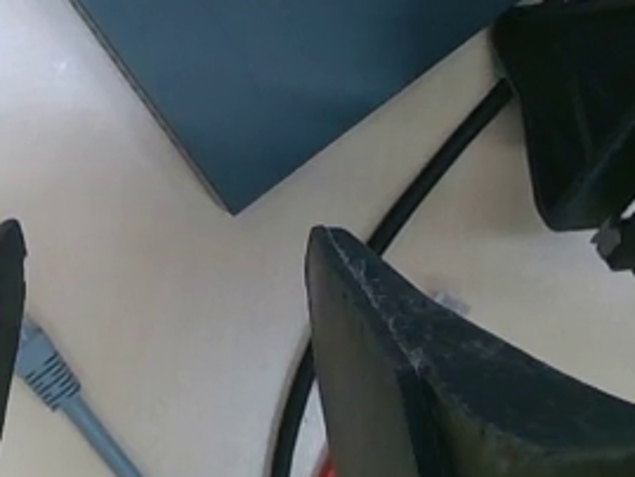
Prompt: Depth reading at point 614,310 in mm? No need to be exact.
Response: 324

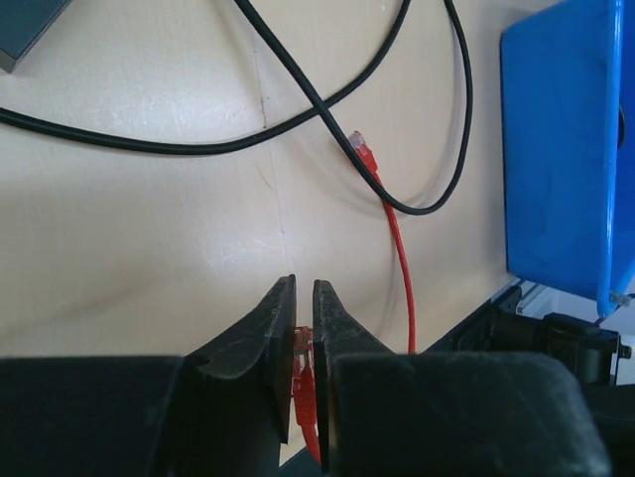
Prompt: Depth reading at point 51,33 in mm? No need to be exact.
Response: 171

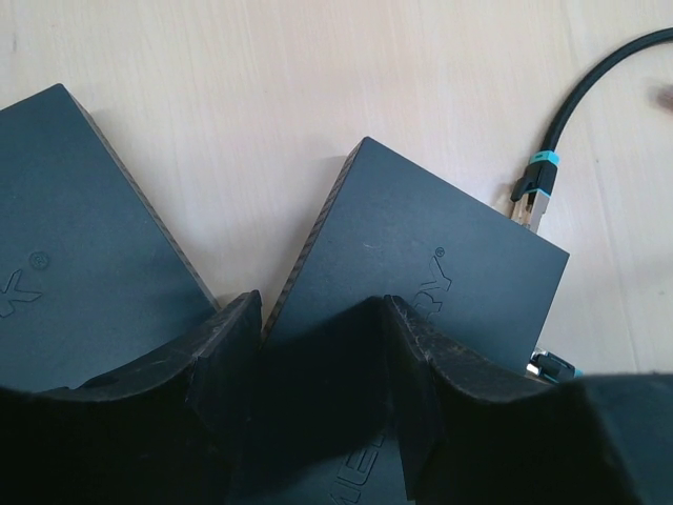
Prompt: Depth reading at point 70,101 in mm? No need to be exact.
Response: 133

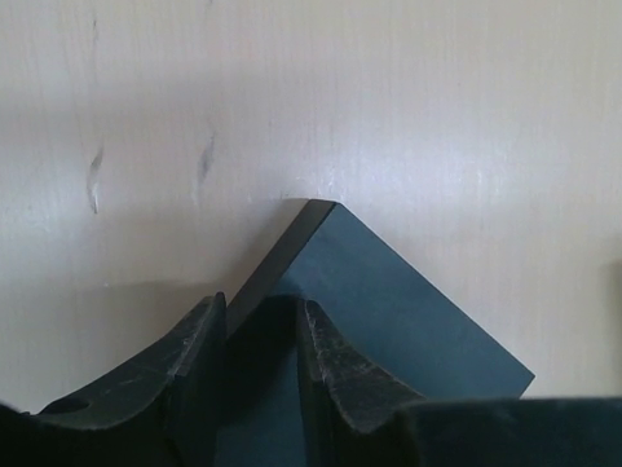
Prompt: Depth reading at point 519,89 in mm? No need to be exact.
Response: 196

